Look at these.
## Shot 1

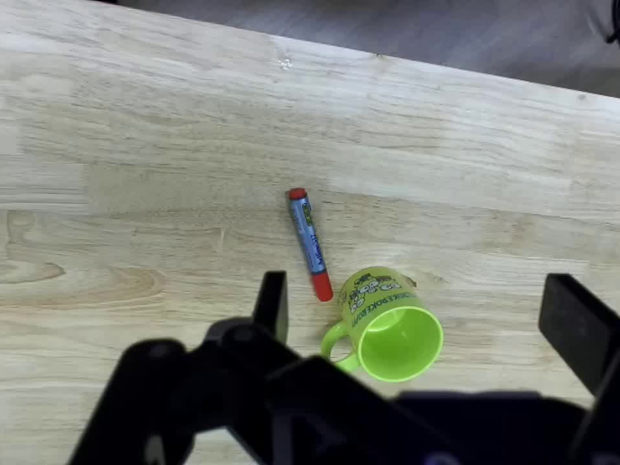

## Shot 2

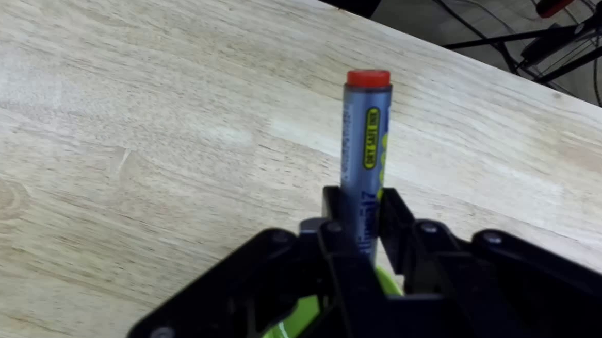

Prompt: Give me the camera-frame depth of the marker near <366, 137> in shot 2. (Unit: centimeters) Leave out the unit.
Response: 14.8

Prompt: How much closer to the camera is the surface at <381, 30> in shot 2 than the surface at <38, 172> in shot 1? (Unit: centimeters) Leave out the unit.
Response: 8.1

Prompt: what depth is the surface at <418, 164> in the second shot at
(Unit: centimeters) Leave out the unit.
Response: 34.4

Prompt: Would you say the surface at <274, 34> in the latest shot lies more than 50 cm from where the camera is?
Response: No

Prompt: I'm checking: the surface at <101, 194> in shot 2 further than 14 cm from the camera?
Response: Yes

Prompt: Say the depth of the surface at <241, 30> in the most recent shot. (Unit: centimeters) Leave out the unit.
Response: 33.8

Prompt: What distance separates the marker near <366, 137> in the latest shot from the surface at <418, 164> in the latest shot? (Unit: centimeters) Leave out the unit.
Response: 21.2

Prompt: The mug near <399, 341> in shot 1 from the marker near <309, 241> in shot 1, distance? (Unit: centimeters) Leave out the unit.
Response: 14.7

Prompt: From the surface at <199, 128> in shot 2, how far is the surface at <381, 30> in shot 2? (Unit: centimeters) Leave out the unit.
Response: 19.4

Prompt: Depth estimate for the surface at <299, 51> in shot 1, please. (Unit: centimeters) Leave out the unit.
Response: 44.0

